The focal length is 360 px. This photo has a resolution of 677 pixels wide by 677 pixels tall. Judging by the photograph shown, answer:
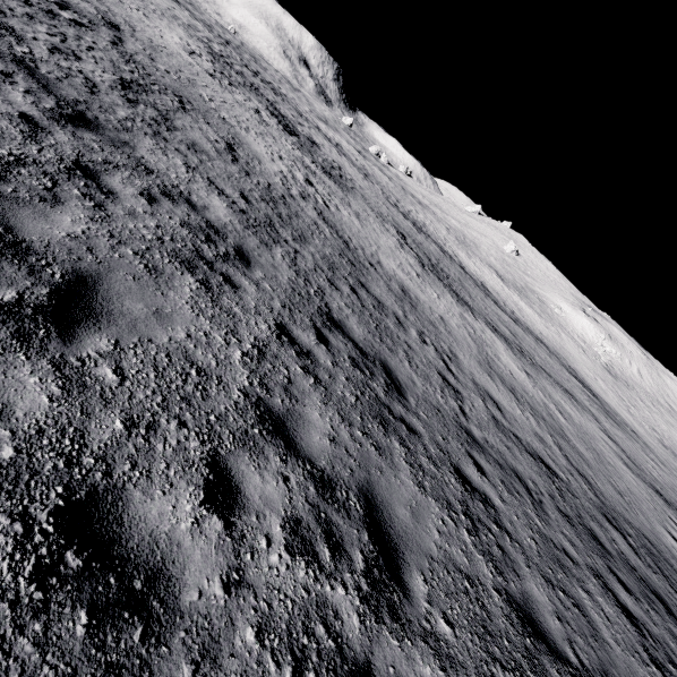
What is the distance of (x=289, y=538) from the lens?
3.28 meters

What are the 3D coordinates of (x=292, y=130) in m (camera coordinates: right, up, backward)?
(-3.68, 16.78, -29.18)

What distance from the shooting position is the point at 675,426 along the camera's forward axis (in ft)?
160

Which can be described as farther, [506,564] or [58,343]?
[506,564]

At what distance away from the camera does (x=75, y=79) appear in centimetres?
870

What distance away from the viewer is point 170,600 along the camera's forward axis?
7.74 ft

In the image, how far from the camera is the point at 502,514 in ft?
21.1

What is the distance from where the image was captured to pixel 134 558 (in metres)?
2.41

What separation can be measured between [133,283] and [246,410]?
7.15 ft

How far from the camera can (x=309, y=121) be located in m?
47.7

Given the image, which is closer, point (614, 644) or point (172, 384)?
point (172, 384)

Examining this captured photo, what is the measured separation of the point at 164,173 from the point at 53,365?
6539mm

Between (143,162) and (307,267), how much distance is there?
4.28 meters

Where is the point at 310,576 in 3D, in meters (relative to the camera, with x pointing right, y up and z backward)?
(-0.24, -2.05, -3.13)

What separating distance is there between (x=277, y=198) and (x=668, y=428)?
5772cm

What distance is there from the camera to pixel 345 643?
2.90 metres

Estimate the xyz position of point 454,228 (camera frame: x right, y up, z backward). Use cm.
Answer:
(2141, 2037, -6646)

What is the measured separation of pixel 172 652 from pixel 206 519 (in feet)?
2.86

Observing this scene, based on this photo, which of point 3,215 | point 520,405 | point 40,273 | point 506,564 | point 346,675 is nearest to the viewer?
point 346,675

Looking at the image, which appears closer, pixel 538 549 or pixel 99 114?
pixel 538 549

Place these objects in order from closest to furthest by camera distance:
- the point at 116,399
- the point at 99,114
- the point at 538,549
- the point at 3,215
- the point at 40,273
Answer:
the point at 116,399
the point at 40,273
the point at 3,215
the point at 538,549
the point at 99,114

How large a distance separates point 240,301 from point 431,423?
4.51 metres

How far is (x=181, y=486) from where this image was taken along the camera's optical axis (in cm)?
300
